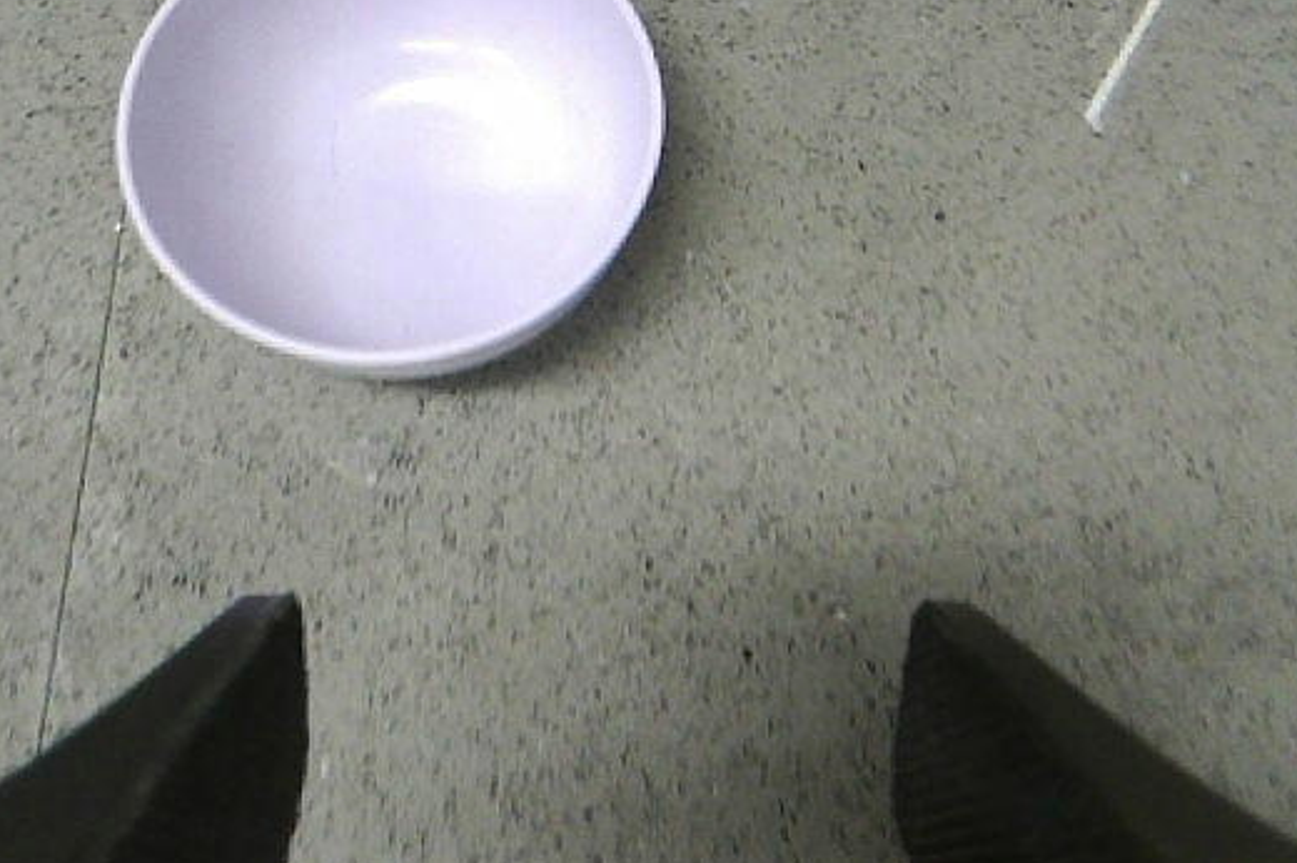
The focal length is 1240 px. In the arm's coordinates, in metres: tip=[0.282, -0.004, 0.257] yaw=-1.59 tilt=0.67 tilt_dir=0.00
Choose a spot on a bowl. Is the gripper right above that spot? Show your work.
Bowl: at (390, 133)
Going straight down, the gripper lands at: (605, 739)
Gap right in the image: about -0.064 m
Gap up in the image: about 0.165 m
Image right, in the arm's axes = (cos(yaw), sin(yaw)) = (cos(-1.59), sin(-1.59)) = (-0.019, -1.000)
Image up, in the arm's axes = (-sin(yaw), cos(yaw)) = (1.000, -0.019)
Move = gap right * image right + gap up * image up = -0.064 * (-0.019, -1.000) + 0.165 * (1.000, -0.019) = (0.166, 0.061) m
Goal = tip + move = (0.282, -0.004) + (0.166, 0.061) = (0.448, 0.057) m
Distance to move = sqrt(0.166^2 + 0.061^2) = 0.177 m
Lined up (within 0.02 m)? 0.177 >= 0.02, so no
